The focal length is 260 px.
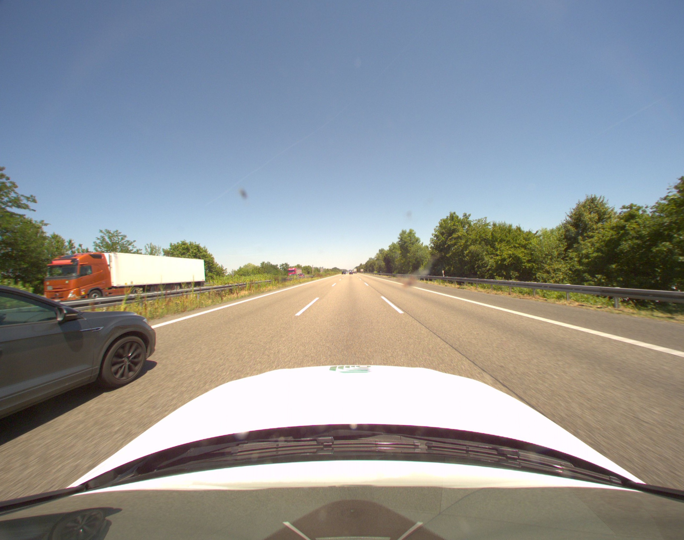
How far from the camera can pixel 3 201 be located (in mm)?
27061

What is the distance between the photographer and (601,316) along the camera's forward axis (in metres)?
7.74

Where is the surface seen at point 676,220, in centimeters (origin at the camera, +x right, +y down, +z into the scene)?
(1452, -210, 1128)

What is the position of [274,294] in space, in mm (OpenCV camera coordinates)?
(-5083, 1794, 18004)

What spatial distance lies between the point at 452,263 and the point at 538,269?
29.5 feet

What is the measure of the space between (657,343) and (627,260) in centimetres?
1251

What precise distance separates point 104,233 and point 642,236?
54698mm

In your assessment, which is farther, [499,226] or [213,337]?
[499,226]

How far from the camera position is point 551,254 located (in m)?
21.1

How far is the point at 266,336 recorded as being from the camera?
19.8ft

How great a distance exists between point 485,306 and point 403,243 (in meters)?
42.3

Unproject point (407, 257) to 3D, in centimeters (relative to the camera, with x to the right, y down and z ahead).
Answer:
(1217, -220, 5177)

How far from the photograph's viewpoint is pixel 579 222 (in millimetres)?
21443

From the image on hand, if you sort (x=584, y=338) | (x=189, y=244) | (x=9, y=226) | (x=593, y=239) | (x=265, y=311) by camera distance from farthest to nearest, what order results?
1. (x=189, y=244)
2. (x=9, y=226)
3. (x=593, y=239)
4. (x=265, y=311)
5. (x=584, y=338)

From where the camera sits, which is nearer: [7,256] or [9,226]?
[9,226]

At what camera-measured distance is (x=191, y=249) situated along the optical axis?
53.6 meters

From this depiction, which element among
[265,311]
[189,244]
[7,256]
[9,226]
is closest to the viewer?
[265,311]

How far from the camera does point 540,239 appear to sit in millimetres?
21498

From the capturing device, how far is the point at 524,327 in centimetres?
645

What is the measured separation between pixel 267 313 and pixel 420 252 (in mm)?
36215

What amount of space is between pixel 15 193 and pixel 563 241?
175 feet

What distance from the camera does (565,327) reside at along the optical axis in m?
6.40

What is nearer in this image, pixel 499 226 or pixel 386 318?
pixel 386 318
